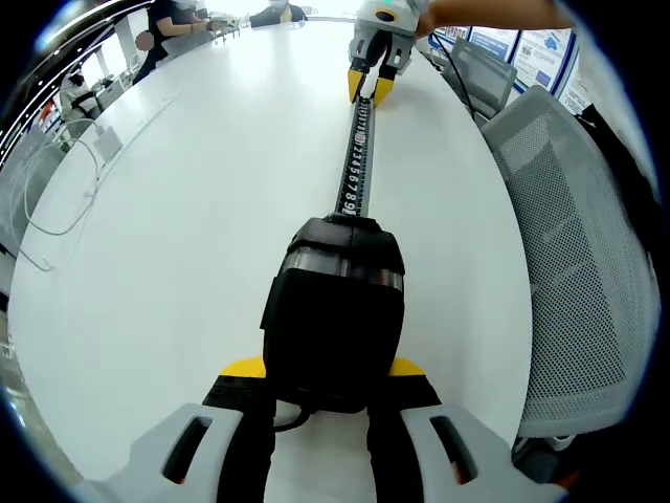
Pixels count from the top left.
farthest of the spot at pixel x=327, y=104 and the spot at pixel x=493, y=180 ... spot at pixel x=327, y=104
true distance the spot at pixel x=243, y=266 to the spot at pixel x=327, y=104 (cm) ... 24.4
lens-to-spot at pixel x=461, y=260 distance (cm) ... 16.4
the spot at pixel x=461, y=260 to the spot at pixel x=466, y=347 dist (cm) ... 7.2
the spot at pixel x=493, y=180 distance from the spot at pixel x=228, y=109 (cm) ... 37.6
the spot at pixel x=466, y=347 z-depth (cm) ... 13.4
